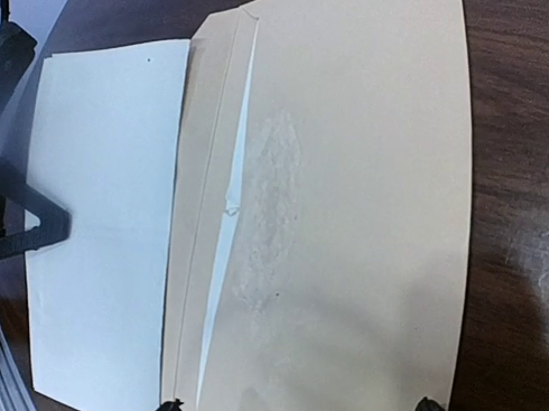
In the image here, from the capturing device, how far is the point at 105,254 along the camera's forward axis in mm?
173

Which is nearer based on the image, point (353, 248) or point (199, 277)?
point (353, 248)

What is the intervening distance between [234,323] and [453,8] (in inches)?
5.53

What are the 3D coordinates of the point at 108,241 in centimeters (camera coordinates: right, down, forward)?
(-8.1, 1.7, 17.3)

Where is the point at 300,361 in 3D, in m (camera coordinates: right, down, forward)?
(0.008, 0.051, 0.116)

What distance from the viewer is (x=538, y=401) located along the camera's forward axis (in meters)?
0.073

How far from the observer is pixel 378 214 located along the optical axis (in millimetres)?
114

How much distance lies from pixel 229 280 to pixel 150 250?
5.0 cm

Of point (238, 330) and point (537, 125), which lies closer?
point (537, 125)

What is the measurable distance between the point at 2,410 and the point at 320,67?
1.393ft

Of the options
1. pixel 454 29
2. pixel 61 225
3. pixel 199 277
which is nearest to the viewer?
pixel 454 29

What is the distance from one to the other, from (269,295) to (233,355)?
0.090ft

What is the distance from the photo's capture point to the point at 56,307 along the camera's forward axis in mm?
172

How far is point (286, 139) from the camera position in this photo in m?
0.142

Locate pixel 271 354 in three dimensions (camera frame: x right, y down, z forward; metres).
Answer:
(-0.001, 0.051, 0.123)

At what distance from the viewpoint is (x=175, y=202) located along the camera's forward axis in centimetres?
17.2

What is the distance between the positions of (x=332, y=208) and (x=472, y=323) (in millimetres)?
57

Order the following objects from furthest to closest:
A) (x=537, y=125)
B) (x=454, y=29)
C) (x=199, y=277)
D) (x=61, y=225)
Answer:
(x=61, y=225) → (x=199, y=277) → (x=454, y=29) → (x=537, y=125)

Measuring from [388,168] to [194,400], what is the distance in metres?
0.115

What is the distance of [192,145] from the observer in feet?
0.571

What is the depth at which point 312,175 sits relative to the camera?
0.131 metres

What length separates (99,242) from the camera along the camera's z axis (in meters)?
0.174

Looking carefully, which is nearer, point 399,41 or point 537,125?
point 537,125
